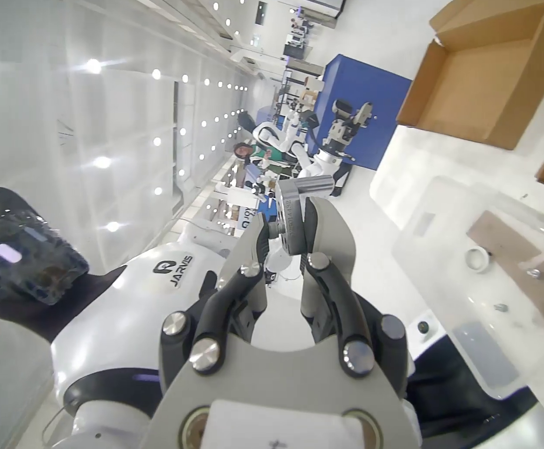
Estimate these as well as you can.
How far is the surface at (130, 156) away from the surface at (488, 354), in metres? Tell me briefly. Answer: Estimated: 4.79 metres.
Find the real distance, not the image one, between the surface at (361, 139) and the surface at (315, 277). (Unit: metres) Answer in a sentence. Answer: My estimate is 1.65 metres.
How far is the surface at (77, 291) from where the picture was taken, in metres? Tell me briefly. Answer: Looks like 0.33 metres.
